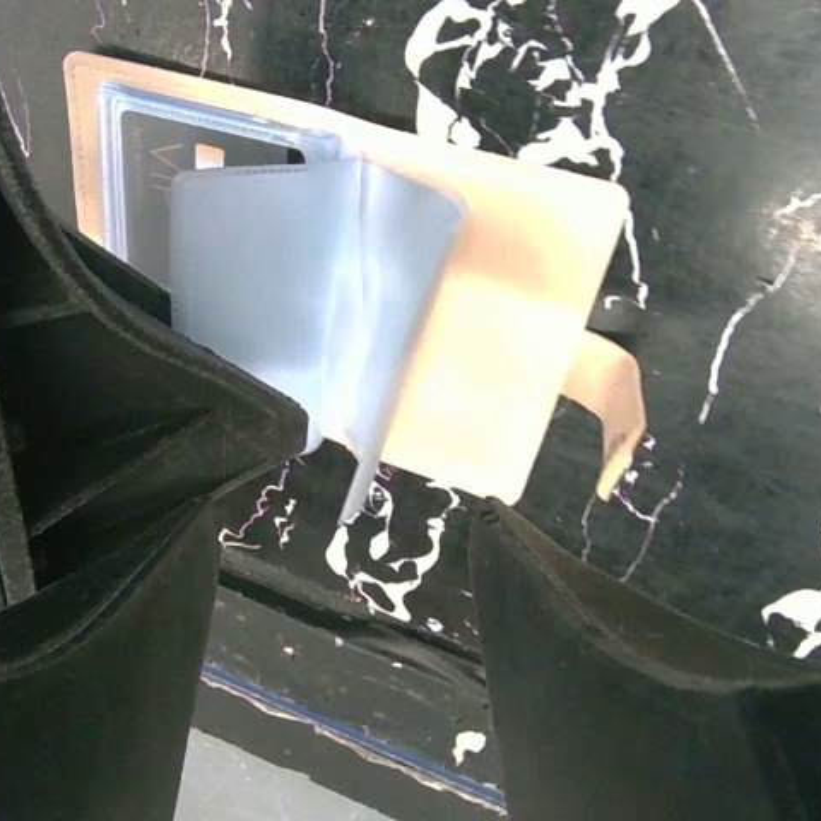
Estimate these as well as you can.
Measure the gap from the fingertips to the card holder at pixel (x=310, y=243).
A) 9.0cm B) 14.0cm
A
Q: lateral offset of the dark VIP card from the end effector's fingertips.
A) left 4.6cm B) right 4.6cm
A
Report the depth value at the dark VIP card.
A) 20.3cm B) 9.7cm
A
